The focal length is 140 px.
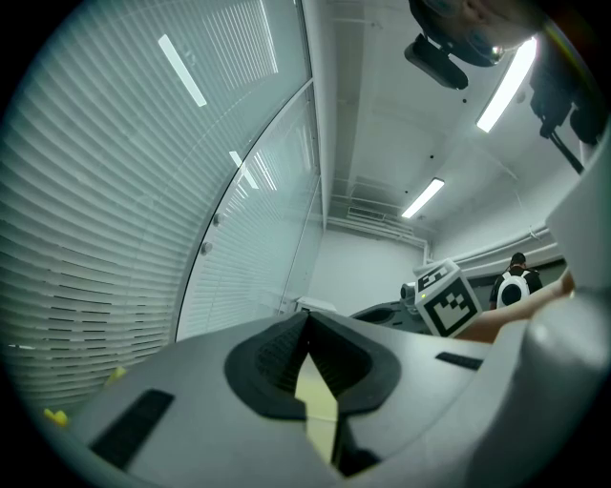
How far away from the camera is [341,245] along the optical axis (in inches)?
139.03

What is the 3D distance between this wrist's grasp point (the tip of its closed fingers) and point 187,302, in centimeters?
43.0

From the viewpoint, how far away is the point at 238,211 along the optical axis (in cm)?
51.3

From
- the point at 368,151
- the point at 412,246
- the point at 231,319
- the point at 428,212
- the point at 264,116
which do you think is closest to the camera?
the point at 264,116

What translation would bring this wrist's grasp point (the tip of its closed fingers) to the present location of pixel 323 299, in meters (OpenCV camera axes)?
(0.392, 1.299, 3.138)

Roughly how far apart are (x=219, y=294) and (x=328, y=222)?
10.254ft

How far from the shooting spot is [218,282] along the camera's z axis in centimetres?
49.0

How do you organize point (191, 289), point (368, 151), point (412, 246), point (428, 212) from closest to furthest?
point (191, 289), point (368, 151), point (428, 212), point (412, 246)

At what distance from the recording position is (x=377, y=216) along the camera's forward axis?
3200mm

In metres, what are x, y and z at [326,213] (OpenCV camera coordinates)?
(0.404, -0.584, 2.879)

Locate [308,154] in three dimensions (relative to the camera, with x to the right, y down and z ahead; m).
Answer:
(0.023, -0.752, 1.120)

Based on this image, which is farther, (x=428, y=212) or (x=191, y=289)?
(x=428, y=212)

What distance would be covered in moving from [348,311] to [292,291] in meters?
2.135

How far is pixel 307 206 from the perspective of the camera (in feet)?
4.777

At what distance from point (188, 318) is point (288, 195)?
0.853 metres

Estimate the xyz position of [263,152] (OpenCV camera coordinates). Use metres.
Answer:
(-0.184, -0.388, 0.544)

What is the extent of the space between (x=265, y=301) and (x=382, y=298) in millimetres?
3168

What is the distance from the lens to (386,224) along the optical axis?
314.8 cm

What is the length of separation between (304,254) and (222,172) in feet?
4.884

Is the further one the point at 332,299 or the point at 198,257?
the point at 332,299

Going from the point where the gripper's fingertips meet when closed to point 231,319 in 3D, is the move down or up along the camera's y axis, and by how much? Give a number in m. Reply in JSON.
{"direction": "down", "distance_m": 0.323}

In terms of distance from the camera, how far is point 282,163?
737 millimetres

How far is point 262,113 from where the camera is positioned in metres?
0.441

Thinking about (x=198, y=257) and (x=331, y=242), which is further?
(x=331, y=242)

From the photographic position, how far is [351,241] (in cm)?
353.1

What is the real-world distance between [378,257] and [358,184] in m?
1.847

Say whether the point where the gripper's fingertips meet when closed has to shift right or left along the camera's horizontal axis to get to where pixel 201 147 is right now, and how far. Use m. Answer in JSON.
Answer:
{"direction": "left", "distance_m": 0.281}
